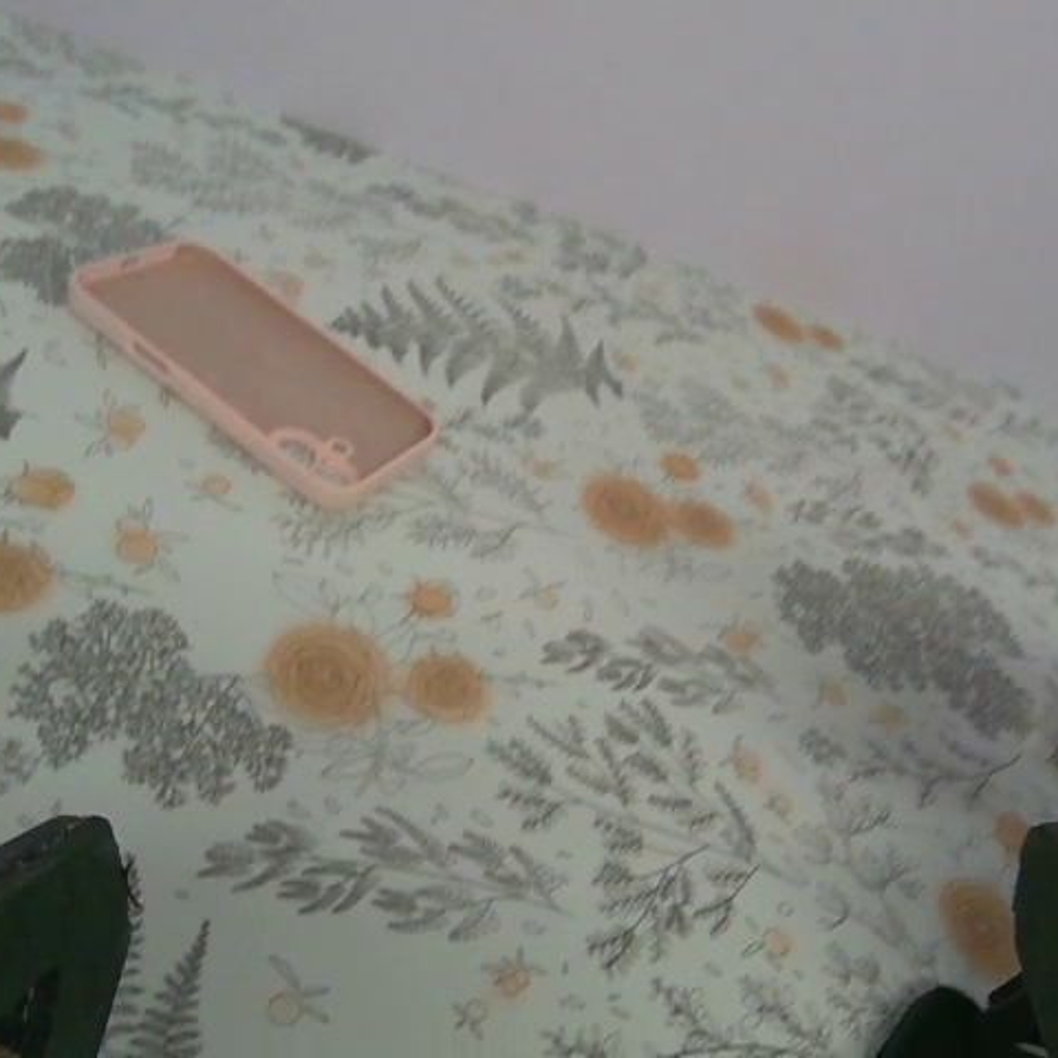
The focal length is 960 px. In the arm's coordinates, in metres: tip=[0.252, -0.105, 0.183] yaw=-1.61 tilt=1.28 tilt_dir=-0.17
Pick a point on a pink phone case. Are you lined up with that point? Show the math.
Pink phone case: pixel (252, 369)
Spot straight below the gripper: below the image
Gap right in the image: about -0.068 m
Gap up in the image: about 0.287 m
Image right, in the arm's axes = (cos(yaw), sin(yaw)) = (cos(-1.61), sin(-1.61)) = (-0.039, -0.999)
Image up, in the arm's axes = (-sin(yaw), cos(yaw)) = (0.999, -0.039)
Move = gap right * image right + gap up * image up = -0.068 * (-0.039, -0.999) + 0.287 * (0.999, -0.039) = (0.289, 0.057) m
Target = tip + move = (0.252, -0.105) + (0.289, 0.057) = (0.541, -0.048) m
Distance to move = sqrt(0.289^2 + 0.057^2) = 0.295 m
Lined up (within 0.02 m)? 0.295 >= 0.02, so no
